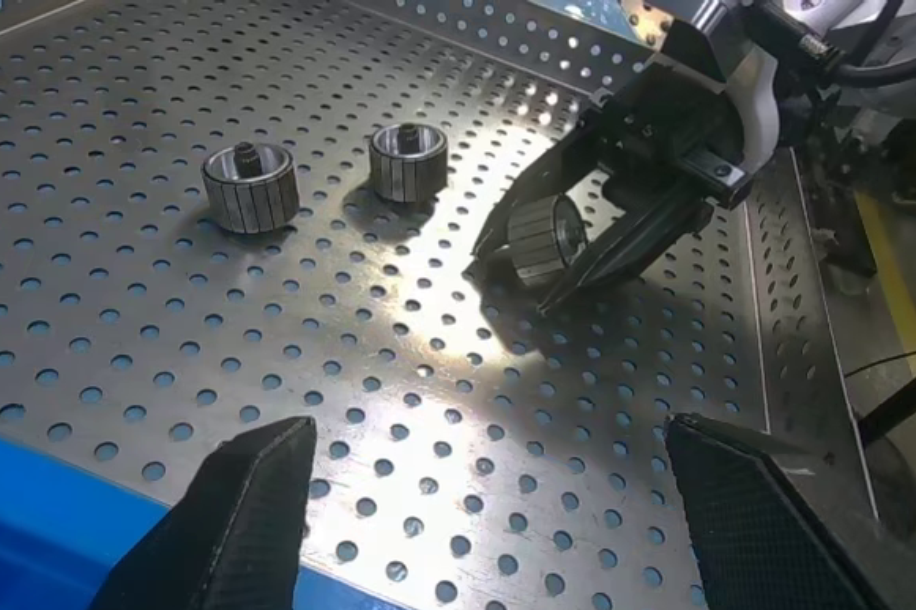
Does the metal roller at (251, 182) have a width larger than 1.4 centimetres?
Yes
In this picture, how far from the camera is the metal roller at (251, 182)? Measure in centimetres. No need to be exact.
24 centimetres
